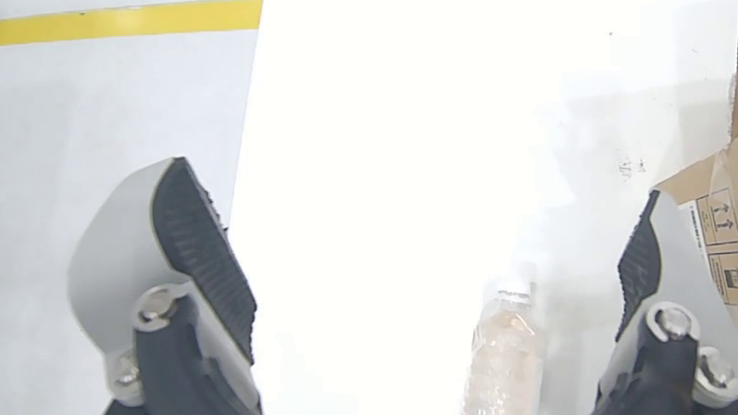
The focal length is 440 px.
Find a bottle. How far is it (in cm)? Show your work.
Pixel: (501, 402)
Opposite edges: (471, 361), (542, 372)
Span in the image = sqrt((542 - 471)^2 + (372 - 361)^2) = 72 px
Actual span ≈ 6.4 cm
Distance = focal length * actual span / span in the image = 440 * 6.4 / 72 = 39.1 cm
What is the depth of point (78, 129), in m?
1.269
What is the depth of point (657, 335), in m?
0.084
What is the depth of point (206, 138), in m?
1.195
